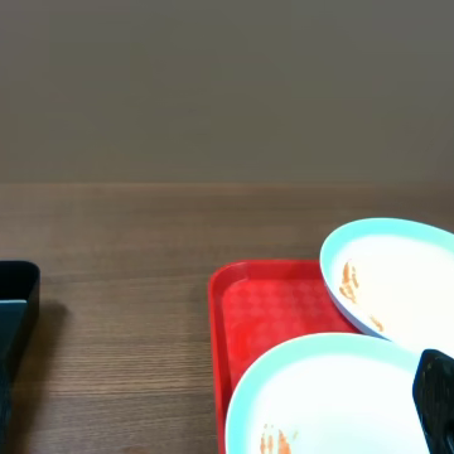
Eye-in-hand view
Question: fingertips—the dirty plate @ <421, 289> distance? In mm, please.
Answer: Estimated at 375 millimeters.

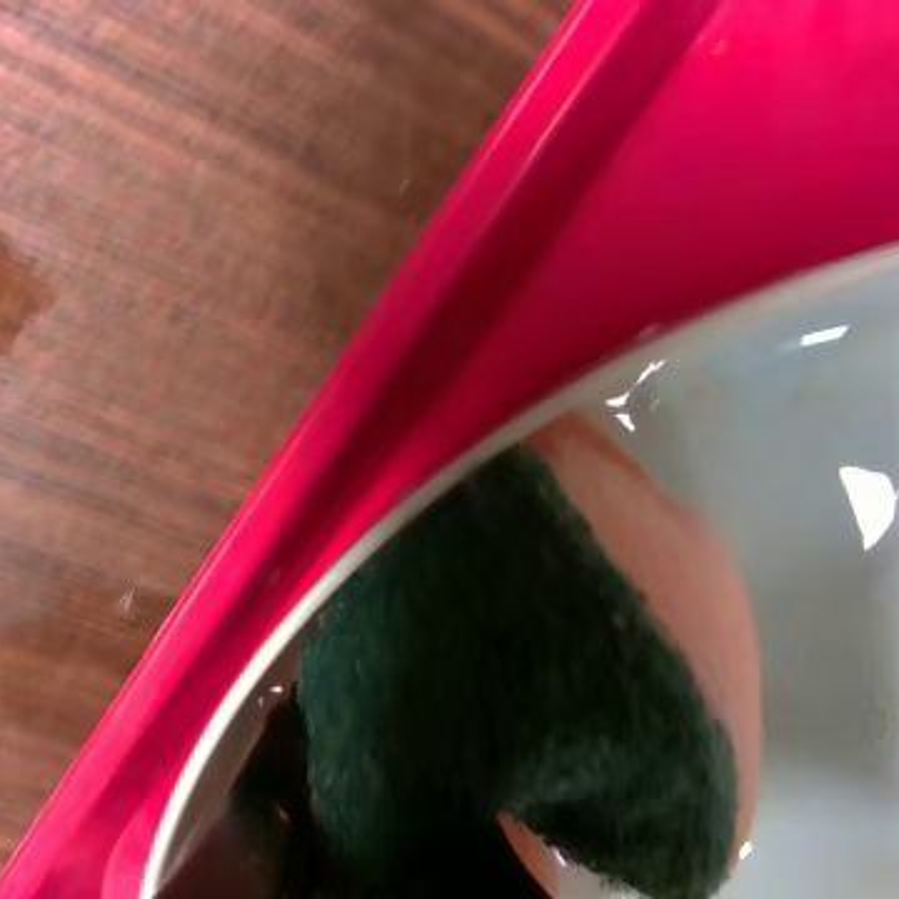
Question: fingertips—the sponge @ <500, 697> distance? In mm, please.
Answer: Estimated at 31 millimeters.

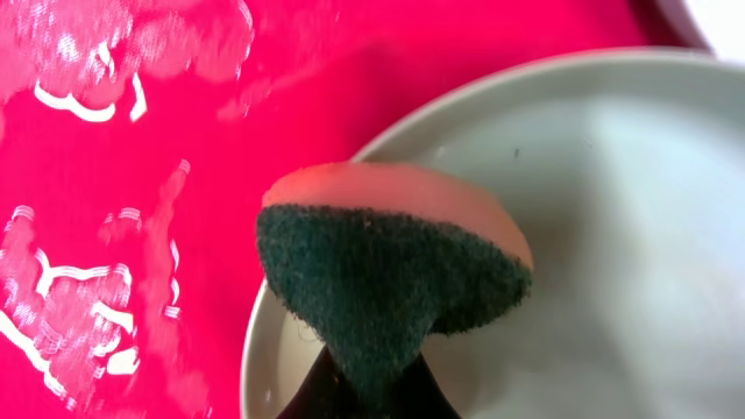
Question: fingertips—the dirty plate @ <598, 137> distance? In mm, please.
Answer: Estimated at 80 millimeters.

